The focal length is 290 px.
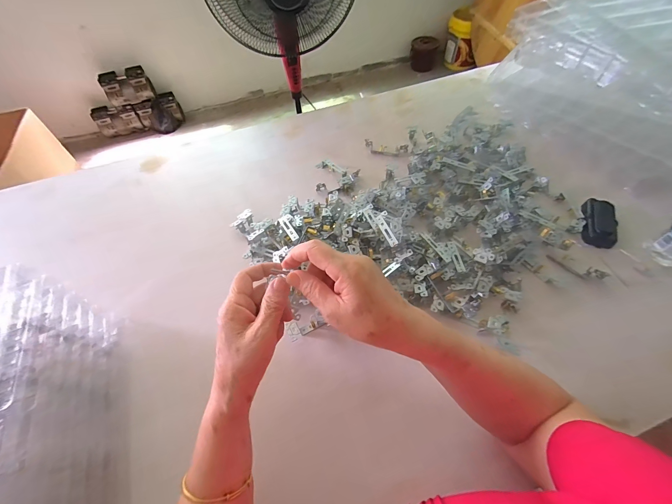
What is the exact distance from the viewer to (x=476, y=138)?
0.705 m

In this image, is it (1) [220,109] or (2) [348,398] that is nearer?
(2) [348,398]

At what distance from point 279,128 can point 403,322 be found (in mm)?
695

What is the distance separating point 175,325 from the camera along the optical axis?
661 mm

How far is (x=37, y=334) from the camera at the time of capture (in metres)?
0.358

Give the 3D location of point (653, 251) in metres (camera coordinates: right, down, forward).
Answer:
(0.564, -0.001, 0.521)

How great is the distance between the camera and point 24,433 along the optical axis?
0.977 feet

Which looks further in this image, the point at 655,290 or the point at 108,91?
the point at 108,91

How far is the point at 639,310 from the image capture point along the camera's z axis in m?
0.474

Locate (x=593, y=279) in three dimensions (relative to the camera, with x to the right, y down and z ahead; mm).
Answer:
(440, 47, 500)

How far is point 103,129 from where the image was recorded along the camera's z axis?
87.57 inches

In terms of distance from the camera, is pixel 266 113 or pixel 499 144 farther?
pixel 266 113

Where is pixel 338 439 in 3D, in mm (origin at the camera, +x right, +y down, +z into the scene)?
(4, 263, 412)

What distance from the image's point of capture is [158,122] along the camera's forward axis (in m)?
2.239

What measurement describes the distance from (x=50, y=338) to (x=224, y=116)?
2487 mm

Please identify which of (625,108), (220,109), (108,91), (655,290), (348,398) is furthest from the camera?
(220,109)

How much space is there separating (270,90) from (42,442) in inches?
106.32

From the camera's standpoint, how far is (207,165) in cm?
72.2

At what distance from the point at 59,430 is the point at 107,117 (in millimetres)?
2605

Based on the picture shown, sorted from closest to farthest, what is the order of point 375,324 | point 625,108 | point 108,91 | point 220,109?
point 375,324 < point 625,108 < point 108,91 < point 220,109

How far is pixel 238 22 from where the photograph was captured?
90.5 cm

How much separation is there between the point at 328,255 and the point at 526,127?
2.519ft

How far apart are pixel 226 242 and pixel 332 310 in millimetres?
517
